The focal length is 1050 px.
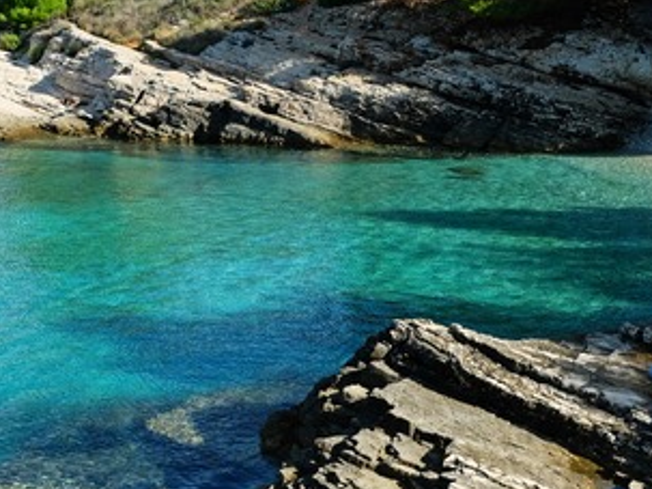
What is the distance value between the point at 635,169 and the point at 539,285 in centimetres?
1425

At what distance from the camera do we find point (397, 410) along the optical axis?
13271mm

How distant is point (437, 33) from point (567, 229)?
1878 centimetres

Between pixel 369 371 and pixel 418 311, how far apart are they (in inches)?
224

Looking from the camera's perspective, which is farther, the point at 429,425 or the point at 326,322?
the point at 326,322

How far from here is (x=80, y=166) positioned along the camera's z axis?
119 feet

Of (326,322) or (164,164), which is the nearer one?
(326,322)

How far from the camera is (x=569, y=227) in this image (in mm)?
26719

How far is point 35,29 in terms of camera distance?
1969 inches

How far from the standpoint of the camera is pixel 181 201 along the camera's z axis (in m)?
30.7

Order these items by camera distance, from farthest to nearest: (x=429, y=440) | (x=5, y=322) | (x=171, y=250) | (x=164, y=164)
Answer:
(x=164, y=164) → (x=171, y=250) → (x=5, y=322) → (x=429, y=440)

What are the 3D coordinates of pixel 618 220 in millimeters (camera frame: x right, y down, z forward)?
(7327, -629, 27392)

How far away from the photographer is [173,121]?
42064 millimetres

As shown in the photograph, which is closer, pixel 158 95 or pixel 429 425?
pixel 429 425

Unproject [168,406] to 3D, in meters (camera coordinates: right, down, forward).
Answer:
(-2.37, 2.42, 15.71)

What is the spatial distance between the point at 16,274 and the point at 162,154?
667 inches

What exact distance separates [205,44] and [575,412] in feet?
115

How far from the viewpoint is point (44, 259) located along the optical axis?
24121mm

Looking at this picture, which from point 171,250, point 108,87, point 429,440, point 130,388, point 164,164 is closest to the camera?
point 429,440

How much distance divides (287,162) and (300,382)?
21150mm

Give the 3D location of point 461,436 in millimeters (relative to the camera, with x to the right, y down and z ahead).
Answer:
(1586, 2271, 12849)

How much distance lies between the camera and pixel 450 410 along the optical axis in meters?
13.6

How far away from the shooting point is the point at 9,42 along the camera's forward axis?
4987 centimetres
